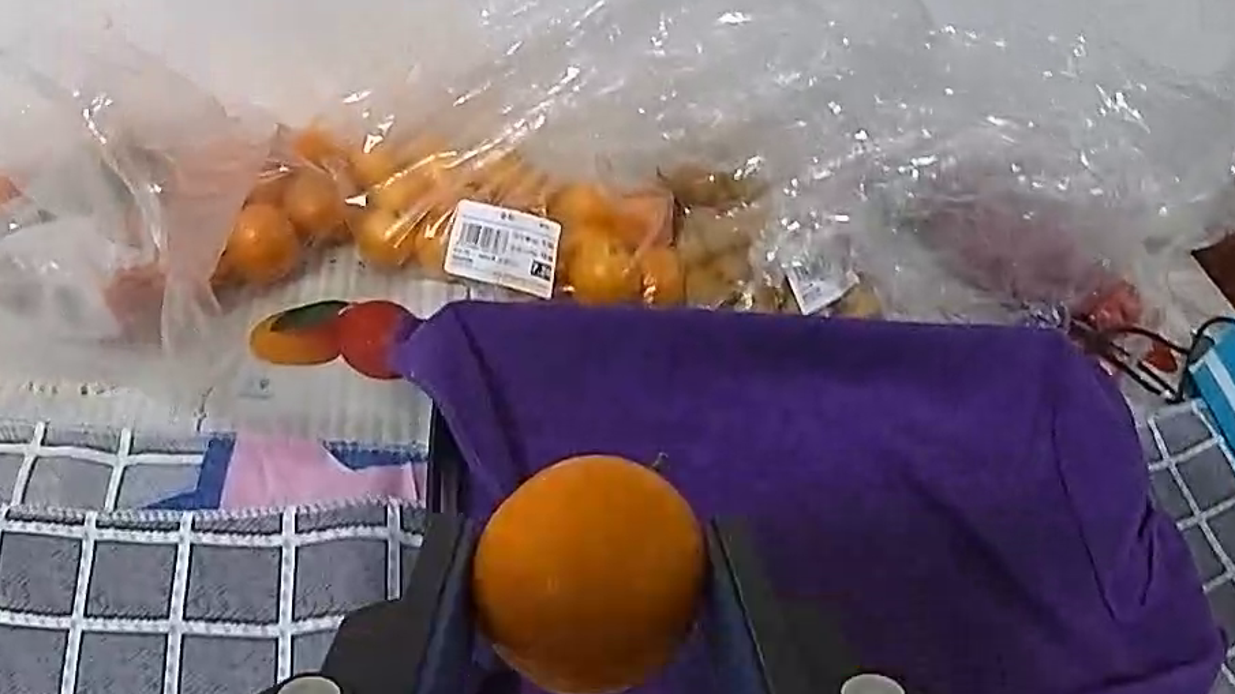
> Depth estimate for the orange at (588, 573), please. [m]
0.102
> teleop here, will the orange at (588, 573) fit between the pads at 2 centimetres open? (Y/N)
N.
